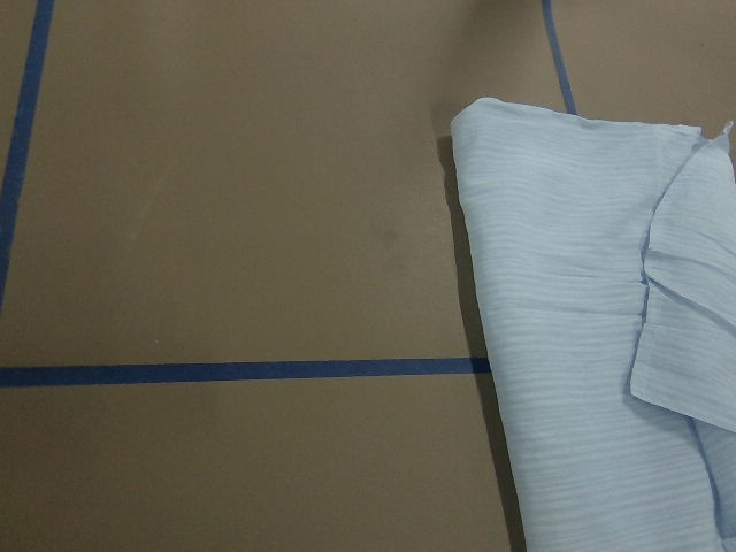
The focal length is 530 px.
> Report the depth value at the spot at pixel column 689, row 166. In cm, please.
Approx. 45.3 cm
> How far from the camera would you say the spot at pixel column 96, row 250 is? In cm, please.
Approx. 29.9 cm
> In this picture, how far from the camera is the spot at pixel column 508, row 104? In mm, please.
Approx. 401 mm
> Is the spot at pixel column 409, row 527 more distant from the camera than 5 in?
Yes
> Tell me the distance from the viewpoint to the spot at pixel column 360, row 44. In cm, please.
Approx. 41.0 cm
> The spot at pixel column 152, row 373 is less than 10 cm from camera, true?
No
